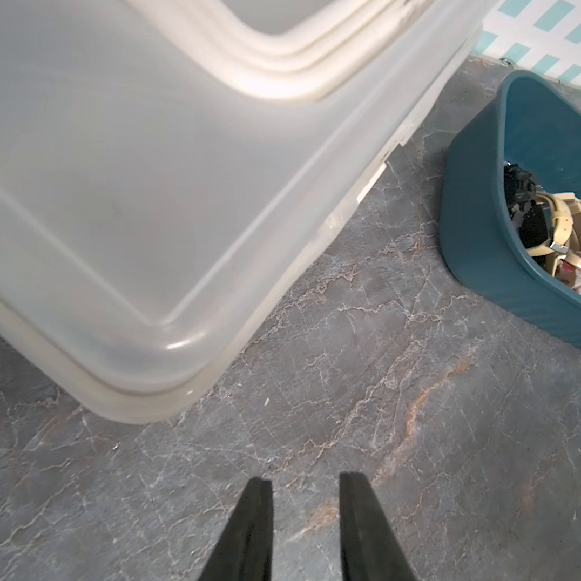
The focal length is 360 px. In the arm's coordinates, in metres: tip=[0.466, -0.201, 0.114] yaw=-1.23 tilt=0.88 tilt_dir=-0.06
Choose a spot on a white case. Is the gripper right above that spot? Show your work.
White case: at (59, 175)
Spot straight below the gripper: (217, 463)
Offset right in the image ≈ -0.059 m
Offset up in the image ≈ 0.055 m
Image right, in the arm's axes = (cos(yaw), sin(yaw)) = (cos(-1.23), sin(-1.23)) = (0.334, -0.942)
Image up, in the arm's axes = (-sin(yaw), cos(yaw)) = (0.942, 0.334)
Move = offset right × image right + offset up × image up = -0.059 × (0.334, -0.942) + 0.055 × (0.942, 0.334) = (0.032, 0.074) m
Goal = tip + move = (0.466, -0.201) + (0.032, 0.074) = (0.498, -0.127) m
Length of the move = √(0.032² + 0.074²) = 0.081 m
Lined up (within 0.02 m)? 0.081 ≥ 0.02, so no
